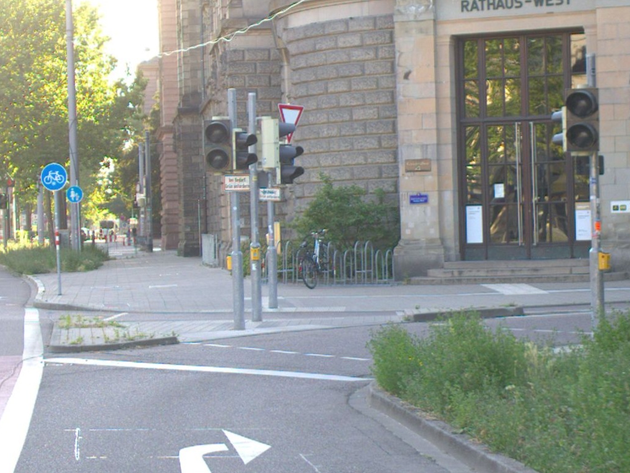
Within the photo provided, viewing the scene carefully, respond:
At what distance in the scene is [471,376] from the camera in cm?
1639

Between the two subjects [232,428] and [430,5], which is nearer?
[232,428]

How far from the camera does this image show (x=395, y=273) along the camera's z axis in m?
49.2

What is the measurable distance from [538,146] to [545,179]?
2.44 ft

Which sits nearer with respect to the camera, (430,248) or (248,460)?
(248,460)

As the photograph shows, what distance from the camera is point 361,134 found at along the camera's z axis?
50.1 m

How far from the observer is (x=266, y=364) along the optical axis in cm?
2459

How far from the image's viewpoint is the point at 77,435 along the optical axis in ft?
53.4

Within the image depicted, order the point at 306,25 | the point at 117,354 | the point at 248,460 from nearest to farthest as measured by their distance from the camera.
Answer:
1. the point at 248,460
2. the point at 117,354
3. the point at 306,25

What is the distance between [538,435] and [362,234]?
33.7 m

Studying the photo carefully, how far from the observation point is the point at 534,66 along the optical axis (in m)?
57.2

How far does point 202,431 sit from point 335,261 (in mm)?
29623

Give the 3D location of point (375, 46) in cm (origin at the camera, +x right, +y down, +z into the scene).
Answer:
(142, -443, 4979)

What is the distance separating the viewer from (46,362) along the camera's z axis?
24.8 m

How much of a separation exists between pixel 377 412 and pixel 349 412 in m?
0.25

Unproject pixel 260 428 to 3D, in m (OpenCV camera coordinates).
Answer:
(-0.44, 1.54, 17.01)

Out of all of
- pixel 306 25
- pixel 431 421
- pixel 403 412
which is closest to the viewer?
pixel 431 421

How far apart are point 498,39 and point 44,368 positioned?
2544 cm

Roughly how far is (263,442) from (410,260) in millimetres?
32935

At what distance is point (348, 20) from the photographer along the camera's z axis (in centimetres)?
5047

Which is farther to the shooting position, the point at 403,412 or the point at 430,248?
the point at 430,248

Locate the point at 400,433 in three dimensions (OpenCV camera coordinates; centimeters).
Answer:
(67, 153, 1655)

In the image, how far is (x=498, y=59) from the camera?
47.6 meters
